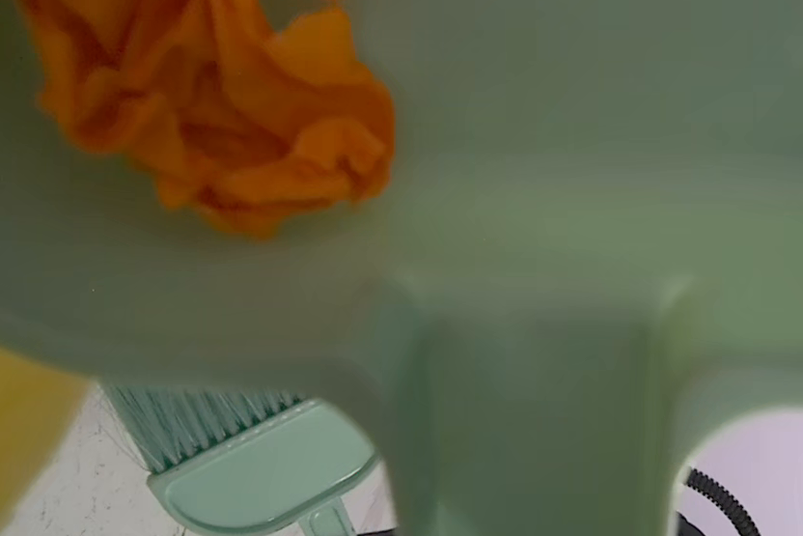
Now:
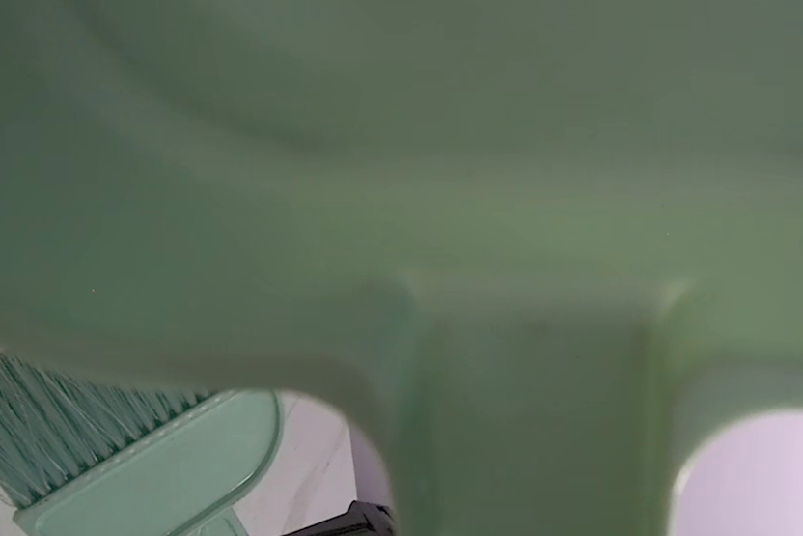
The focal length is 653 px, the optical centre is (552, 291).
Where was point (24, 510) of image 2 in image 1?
[157, 475]
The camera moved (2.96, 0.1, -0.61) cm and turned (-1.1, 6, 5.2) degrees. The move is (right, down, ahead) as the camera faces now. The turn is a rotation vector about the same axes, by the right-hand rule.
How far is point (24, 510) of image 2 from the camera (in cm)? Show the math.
In image 1: (157, 475)
Lens distortion: small, but non-square pixels can throw off triangulation
Depth ≈ 28.9 cm
